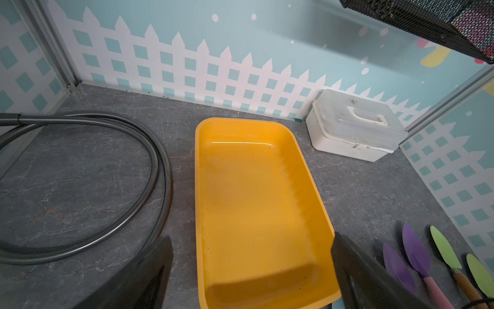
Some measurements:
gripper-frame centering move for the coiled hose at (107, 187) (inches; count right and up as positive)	[-10.4, -4.5]
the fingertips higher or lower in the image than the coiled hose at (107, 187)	lower
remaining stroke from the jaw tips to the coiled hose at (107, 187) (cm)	19.5
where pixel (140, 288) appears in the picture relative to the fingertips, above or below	below
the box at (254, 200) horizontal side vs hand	right
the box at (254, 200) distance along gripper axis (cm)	23.5
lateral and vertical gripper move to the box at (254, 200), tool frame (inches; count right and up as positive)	[0.4, -7.1]
